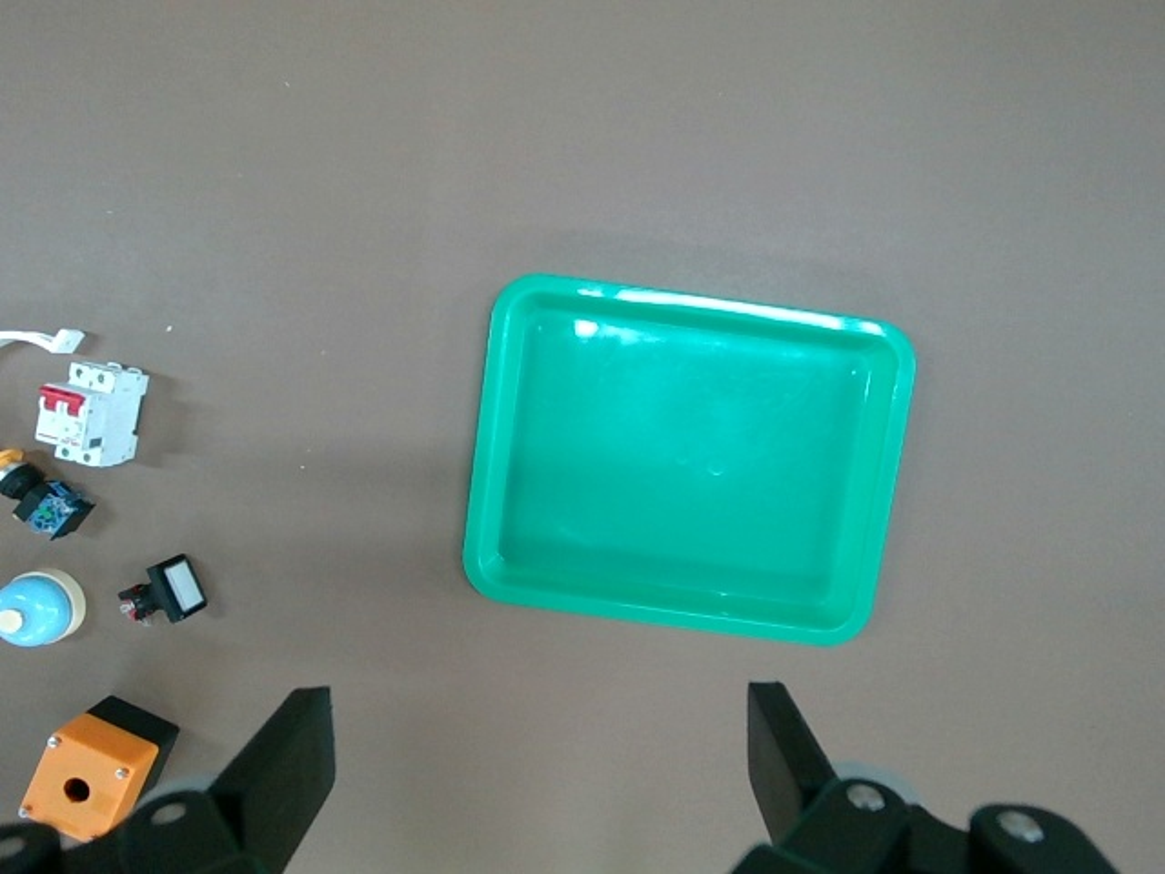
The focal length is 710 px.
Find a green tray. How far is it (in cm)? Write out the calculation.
Position in the image: (685, 459)
Opposite edges: (479, 431), (892, 489)
Apparent span = sqrt((892 - 479)^2 + (489 - 431)^2) = 417 px
Physical span: about 32.7 cm
Distance = focal length * physical span / apparent span = 710 * 32.7 / 417 = 55.7 cm
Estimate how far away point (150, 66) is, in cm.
56.0
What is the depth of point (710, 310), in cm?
55.0
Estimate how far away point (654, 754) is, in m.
0.608
